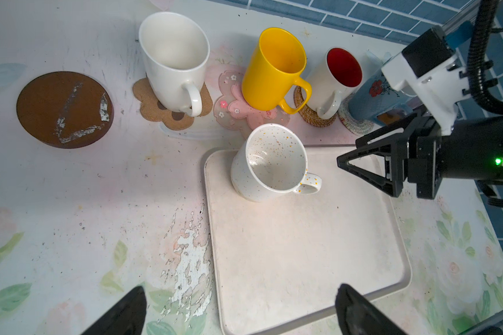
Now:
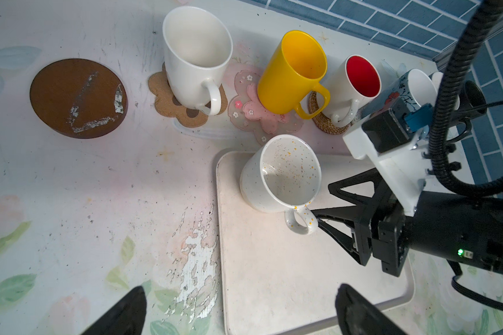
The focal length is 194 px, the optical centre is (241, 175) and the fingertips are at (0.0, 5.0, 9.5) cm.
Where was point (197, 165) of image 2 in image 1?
[185, 166]
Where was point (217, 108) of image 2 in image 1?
[198, 108]
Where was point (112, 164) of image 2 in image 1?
[101, 171]
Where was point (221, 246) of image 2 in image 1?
[213, 244]
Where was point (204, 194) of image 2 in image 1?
[194, 194]
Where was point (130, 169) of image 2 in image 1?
[119, 175]
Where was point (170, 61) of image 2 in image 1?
[150, 67]
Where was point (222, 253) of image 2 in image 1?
[214, 251]
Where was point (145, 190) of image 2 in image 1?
[135, 194]
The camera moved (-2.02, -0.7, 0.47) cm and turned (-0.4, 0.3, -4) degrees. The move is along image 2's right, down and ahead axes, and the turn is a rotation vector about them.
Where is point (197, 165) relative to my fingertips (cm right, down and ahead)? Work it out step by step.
Match in image 1: (185, 166)
Lens distortion: small
With the camera's turn undone = (185, 166) rotated by (0.4, -0.3, 4) degrees = (185, 161)
Disparity in x = 185 - 197 = -12 px
Pixels from centre = 185 - 241 = -56 px
Depth = (focal length * move right - pixels from centre * move ahead) / disparity = (194 * (-2.02) - (-56) * 0.47) / (-12) = (-391.88 - (-26.32)) / (-12) = -365.56 / (-12) = 30.5 cm
Right of the camera = (x - centre x) * depth / focal length = (197 - 241) * 30.5 / 194 = -6.9 cm
Down from the camera = (y - centre y) * depth / focal length = (165 - 175) * 30.5 / 194 = -1.6 cm
From the fingertips = (right, down, depth) - fingertips = (-6.9, -1.6, 30.5) - (0.0, 5.0, 9.5) = (-6.9, -6.6, 21.0) cm
Would closing now pinch that exact spot? no
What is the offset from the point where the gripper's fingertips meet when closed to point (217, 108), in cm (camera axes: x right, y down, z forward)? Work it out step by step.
Match in image 1: (198, 108)
Lens distortion: small
With the camera's turn undone = (198, 108) rotated by (0.4, -0.3, 4) degrees = (202, 104)
Disparity in x = 202 - 217 = -15 px
Pixels from centre = 202 - 241 = -39 px
Depth = (focal length * move right - pixels from centre * move ahead) / disparity = (194 * (-2.02) - (-39) * 0.47) / (-15) = (-391.88 - (-18.33)) / (-15) = -373.55 / (-15) = 24.9 cm
Right of the camera ~ -3.1 cm
Down from the camera ~ -8.1 cm
From the fingertips = (right, down, depth) - fingertips = (-3.1, -8.1, 24.9) - (0.0, 5.0, 9.5) = (-3.1, -13.1, 15.4) cm
Would closing now pinch that exact spot? no
